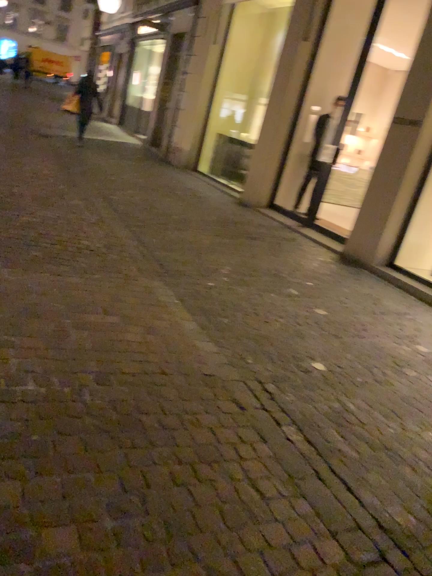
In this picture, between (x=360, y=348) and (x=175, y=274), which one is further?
(x=175, y=274)

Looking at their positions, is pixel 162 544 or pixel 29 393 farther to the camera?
pixel 29 393

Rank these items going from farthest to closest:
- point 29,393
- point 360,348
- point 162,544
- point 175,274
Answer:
1. point 175,274
2. point 360,348
3. point 29,393
4. point 162,544

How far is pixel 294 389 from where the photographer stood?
8.94 ft

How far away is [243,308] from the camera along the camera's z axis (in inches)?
145

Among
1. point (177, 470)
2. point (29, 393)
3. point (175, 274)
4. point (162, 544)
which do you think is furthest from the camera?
point (175, 274)

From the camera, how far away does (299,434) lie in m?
2.32

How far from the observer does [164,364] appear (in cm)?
257

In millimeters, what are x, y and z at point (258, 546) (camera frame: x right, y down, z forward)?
(147, 896, 1611)

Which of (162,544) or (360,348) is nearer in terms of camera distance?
(162,544)

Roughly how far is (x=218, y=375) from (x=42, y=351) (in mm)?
931

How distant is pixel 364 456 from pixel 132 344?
1.33 m

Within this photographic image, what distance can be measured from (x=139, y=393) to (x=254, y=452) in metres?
0.59

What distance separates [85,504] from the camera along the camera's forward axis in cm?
156

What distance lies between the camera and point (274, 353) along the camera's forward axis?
122 inches

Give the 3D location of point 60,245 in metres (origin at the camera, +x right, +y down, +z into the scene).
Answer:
(-1.26, -0.30, 3.88)

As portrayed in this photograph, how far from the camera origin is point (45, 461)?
1.68 meters

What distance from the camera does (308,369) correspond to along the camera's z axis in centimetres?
300

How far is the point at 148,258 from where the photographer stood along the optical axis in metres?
4.24

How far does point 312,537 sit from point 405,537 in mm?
401

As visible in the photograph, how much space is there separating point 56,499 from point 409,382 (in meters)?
2.45

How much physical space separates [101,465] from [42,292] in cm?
149

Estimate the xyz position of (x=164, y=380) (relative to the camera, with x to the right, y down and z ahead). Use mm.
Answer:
(-260, 501, 2424)
